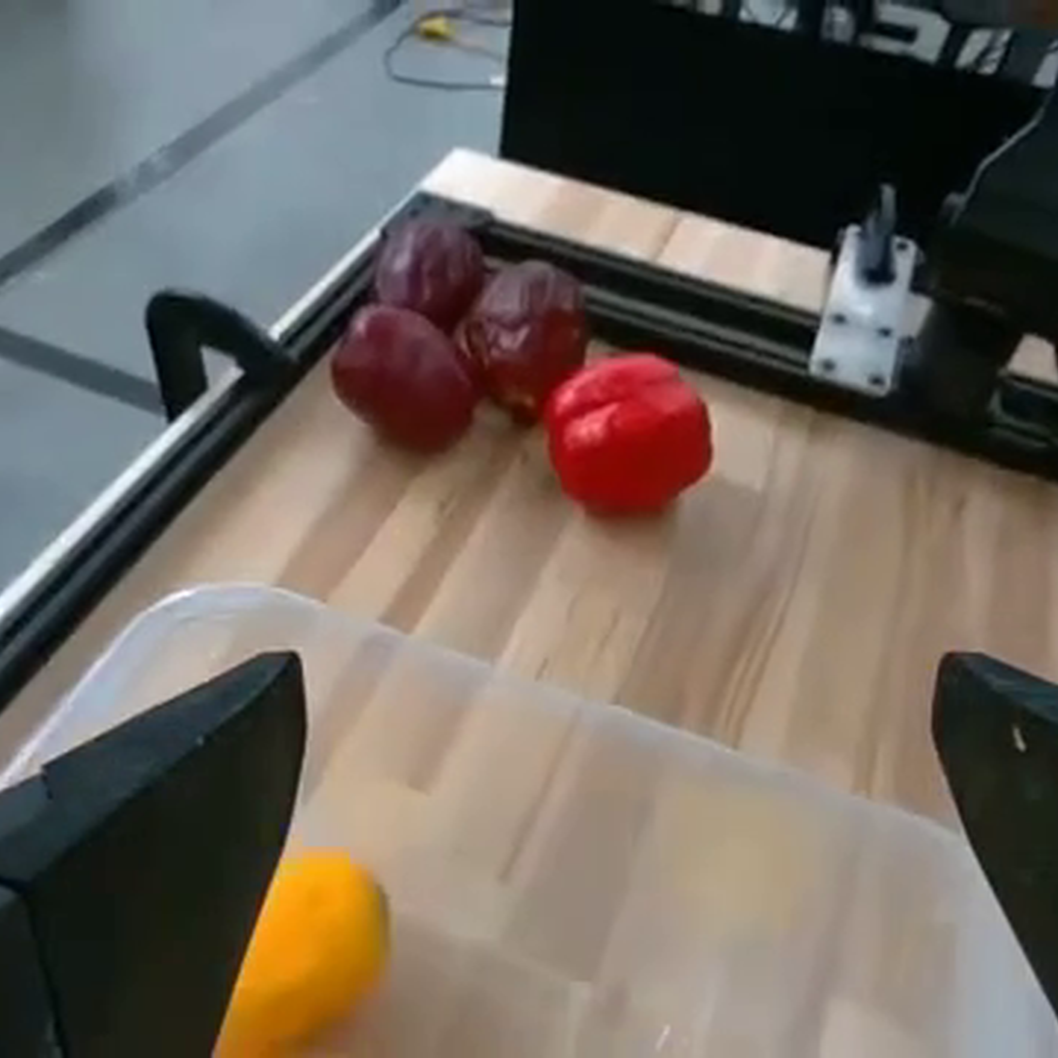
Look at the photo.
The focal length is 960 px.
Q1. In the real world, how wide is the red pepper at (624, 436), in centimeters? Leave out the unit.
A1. 8.5

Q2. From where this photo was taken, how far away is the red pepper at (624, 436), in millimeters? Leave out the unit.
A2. 481

